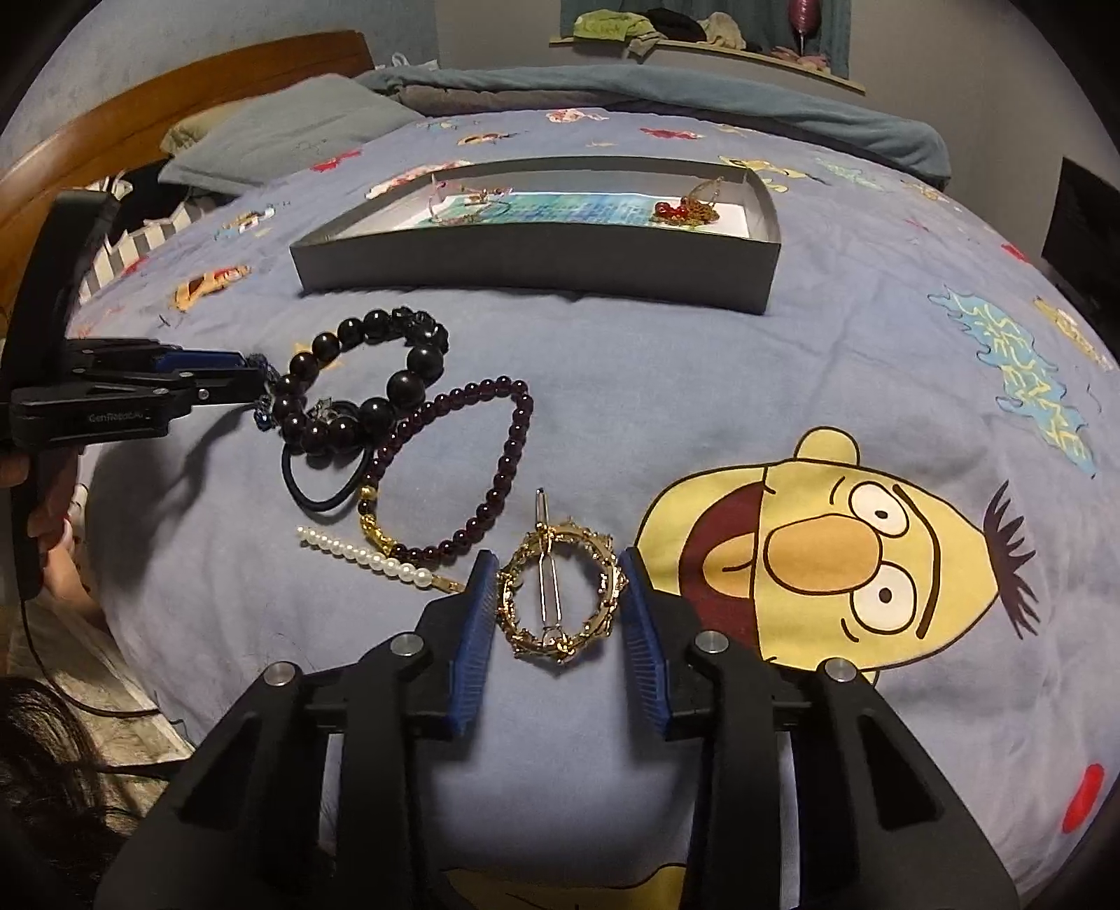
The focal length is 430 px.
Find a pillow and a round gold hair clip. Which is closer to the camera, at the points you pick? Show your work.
Pillow: at (274, 143), depth ≈ 60.2 cm
Round gold hair clip: at (554, 642), depth ≈ 10.3 cm
Comparison: 10.3 < 60.2
Answer: round gold hair clip
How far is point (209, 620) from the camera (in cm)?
11.4
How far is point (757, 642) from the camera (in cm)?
9.7
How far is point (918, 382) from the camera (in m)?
0.132
